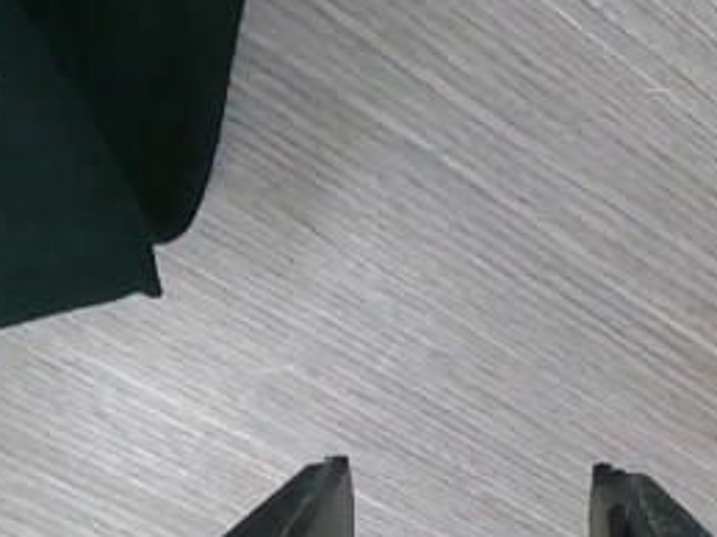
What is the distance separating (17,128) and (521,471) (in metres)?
0.163

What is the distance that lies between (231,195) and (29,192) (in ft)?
0.247

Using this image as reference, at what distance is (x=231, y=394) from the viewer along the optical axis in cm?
27.1

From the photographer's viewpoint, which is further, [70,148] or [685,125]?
[685,125]

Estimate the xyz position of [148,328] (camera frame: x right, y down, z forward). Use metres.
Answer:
(-0.049, 0.015, 0.265)

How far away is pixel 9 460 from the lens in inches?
10.47

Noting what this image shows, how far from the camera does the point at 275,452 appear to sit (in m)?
0.276

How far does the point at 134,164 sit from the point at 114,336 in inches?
1.64

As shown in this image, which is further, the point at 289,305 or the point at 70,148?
the point at 289,305

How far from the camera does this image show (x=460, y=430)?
28.3 centimetres

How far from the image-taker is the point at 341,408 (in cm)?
27.6

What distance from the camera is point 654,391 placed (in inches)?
11.40

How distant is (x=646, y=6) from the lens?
0.877 ft

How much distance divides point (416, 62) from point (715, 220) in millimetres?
91

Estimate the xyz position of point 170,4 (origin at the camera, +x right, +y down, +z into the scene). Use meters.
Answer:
(-0.040, -0.056, 0.246)

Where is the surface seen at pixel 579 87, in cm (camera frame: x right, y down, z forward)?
(5.5, -4.5, 26.9)

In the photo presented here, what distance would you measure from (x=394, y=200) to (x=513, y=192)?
0.099ft

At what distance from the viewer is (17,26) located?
0.598 feet

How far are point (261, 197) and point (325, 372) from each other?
0.151 feet

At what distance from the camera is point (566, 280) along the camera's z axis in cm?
27.9
